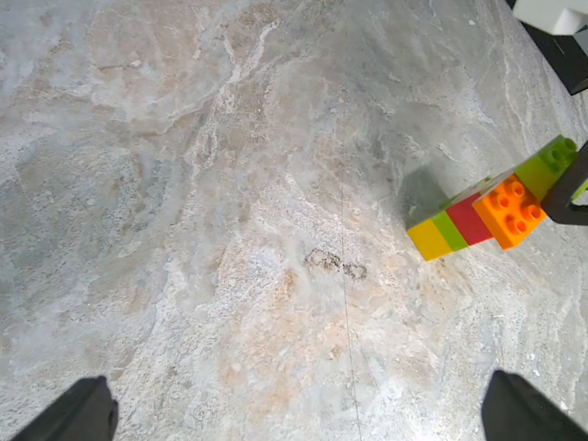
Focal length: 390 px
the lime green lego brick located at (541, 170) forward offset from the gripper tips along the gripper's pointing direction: 6.8 in
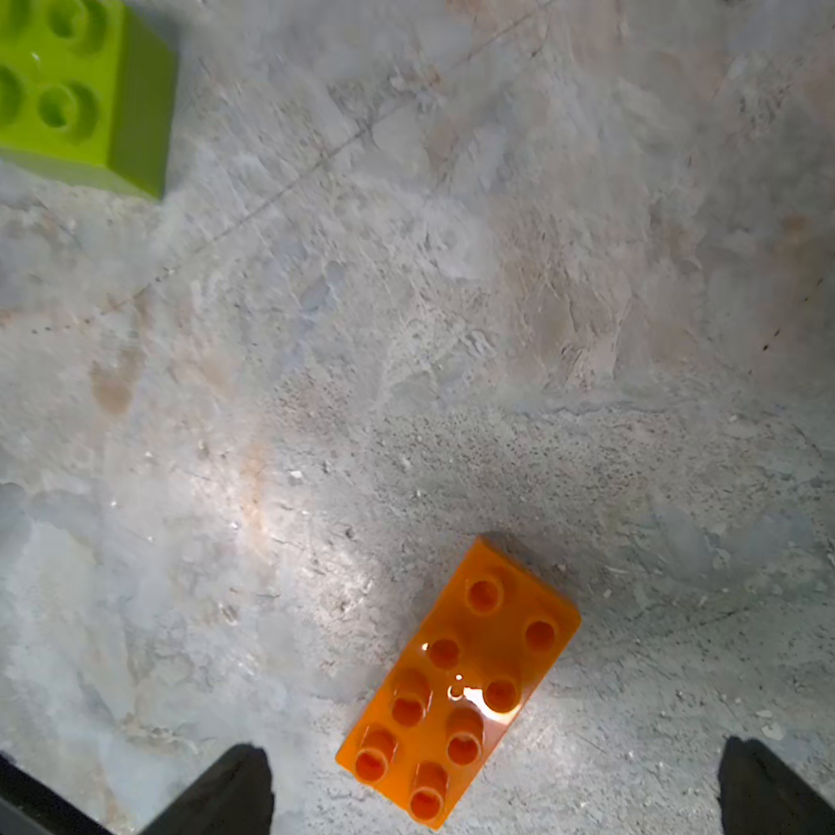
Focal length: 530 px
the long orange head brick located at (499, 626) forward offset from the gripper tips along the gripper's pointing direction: 1.4 in
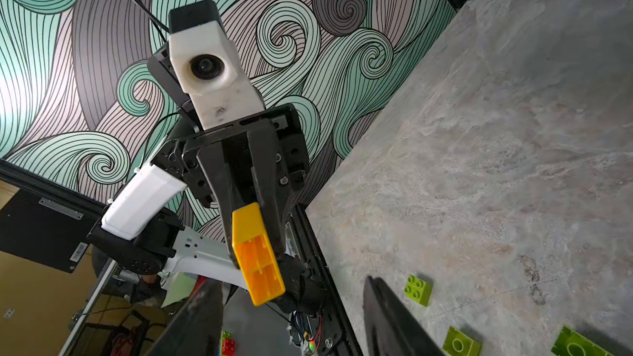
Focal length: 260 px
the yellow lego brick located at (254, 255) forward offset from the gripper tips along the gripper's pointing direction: 1.2 in
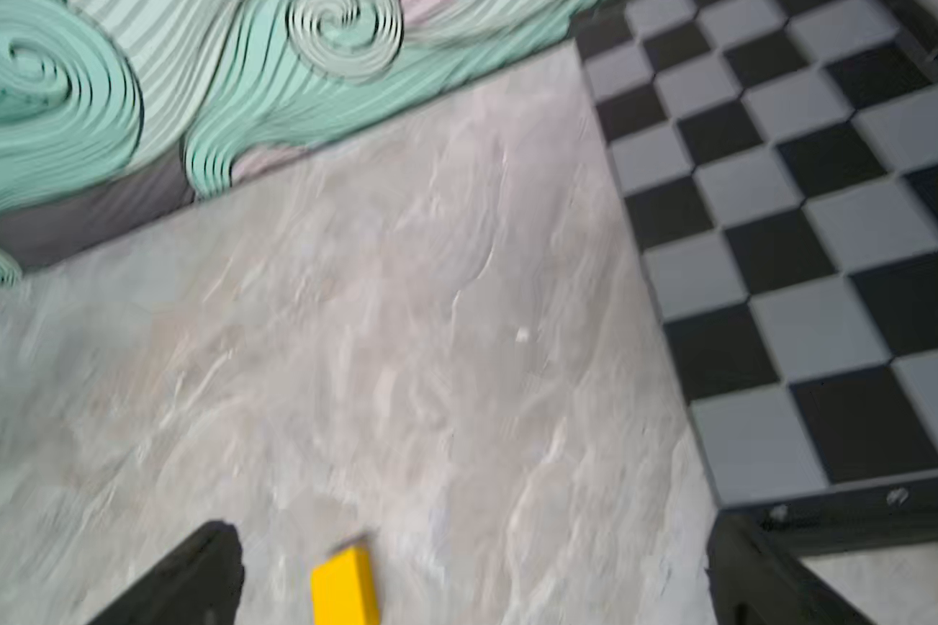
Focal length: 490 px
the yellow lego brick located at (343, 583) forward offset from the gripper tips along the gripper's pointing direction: 4.3 in
